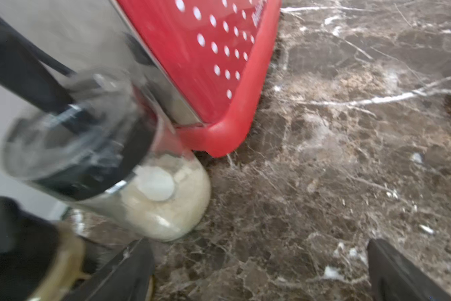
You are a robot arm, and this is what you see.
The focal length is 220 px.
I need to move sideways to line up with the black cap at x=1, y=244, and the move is 9.3 centimeters to the left.
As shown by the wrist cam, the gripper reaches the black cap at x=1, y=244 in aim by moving up.
